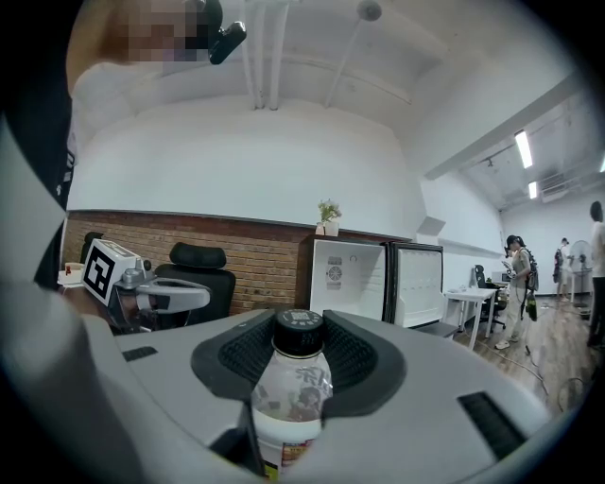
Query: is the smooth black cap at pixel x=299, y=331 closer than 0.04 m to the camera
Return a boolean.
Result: False
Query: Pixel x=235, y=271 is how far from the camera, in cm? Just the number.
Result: 113.6
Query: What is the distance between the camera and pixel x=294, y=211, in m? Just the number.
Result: 1.162
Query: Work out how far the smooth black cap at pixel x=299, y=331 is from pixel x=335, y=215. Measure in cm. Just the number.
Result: 88.2
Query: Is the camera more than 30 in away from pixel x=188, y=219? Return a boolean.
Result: True
